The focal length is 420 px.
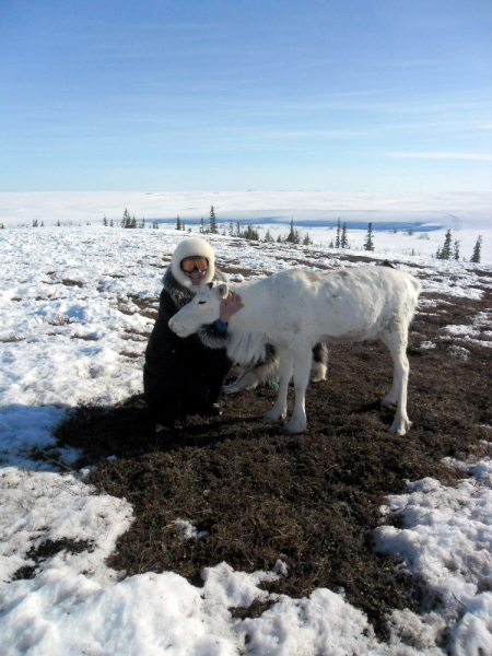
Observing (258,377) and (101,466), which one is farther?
(258,377)

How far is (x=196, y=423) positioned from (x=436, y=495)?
286 centimetres

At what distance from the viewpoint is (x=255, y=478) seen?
14.2ft

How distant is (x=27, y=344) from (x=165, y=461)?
4.29 m

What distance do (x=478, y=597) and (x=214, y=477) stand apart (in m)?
2.40

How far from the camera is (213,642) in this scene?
253cm

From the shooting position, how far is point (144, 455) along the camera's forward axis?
4.65 m

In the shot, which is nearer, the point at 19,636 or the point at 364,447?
the point at 19,636

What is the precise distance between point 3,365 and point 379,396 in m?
5.79

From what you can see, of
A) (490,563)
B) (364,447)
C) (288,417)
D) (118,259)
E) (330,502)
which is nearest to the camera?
(490,563)

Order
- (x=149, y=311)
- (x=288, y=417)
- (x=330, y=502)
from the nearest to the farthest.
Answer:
(x=330, y=502)
(x=288, y=417)
(x=149, y=311)

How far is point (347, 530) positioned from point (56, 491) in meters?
2.67

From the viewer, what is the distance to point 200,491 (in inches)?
161

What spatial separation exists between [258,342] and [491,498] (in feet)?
10.0

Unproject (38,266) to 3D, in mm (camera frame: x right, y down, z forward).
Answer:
(-7033, -2097, 14367)

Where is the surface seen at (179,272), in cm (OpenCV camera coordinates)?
(-84, -70, 540)

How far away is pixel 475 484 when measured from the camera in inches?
169

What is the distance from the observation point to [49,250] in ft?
59.1

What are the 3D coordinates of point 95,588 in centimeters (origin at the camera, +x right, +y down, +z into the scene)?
(-100, 174, 283)

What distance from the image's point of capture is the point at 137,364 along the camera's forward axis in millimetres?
7047

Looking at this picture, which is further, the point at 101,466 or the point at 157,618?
the point at 101,466

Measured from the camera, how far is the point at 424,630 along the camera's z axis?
8.94 ft

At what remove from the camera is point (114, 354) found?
724 cm
